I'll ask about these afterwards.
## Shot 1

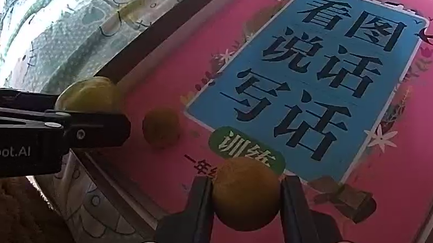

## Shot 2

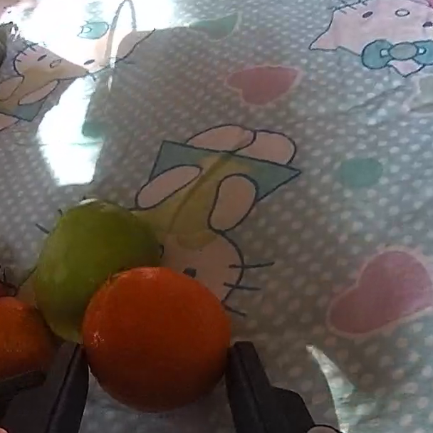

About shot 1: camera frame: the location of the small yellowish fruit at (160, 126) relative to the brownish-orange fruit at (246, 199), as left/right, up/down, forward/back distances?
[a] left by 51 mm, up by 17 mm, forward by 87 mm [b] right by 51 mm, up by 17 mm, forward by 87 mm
a
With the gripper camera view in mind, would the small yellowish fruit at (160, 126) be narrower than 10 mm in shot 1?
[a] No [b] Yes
a
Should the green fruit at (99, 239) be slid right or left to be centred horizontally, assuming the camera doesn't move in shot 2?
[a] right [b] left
a
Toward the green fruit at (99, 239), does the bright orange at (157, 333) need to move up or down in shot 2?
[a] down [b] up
b
